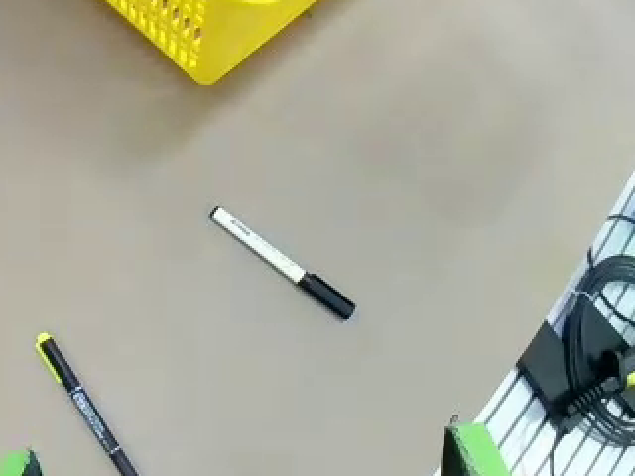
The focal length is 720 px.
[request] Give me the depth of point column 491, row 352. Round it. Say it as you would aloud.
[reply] Sixty-one centimetres
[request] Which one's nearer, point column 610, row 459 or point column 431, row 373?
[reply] Point column 431, row 373
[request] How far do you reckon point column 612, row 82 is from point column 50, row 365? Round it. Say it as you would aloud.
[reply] Sixty-six centimetres
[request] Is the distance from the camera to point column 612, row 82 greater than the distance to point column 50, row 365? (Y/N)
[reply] Y
